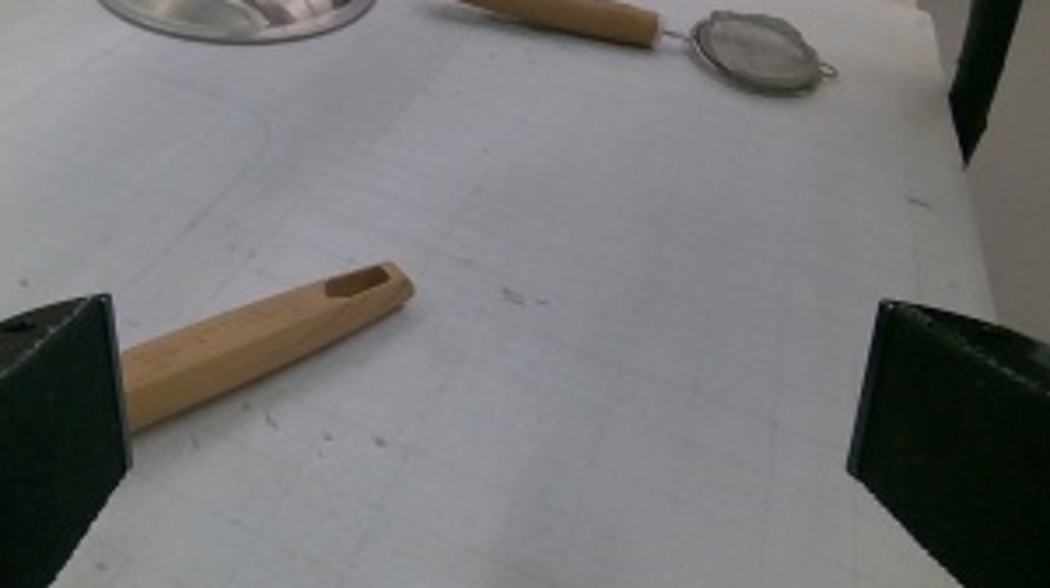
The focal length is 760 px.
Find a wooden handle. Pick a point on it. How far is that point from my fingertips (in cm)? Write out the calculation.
Where the fingertips would meet: pixel (478, 337), depth ≈ 11.4 cm
Wooden handle: pixel (197, 362), depth ≈ 20.2 cm
Ahead = object depth - fingertip depth = 20.2 - 11.4 = 8.8 cm
Right of the fingertips ≈ -6.7 cm
Down from the fingertips ≈ 1.2 cm
Total distance = √(ahead² + right² + down²) = √(8.8² + (-6.7)² + 1.2²) = 11.1 cm
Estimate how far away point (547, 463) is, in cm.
21.2
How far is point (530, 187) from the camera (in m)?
0.303
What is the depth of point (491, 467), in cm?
20.9
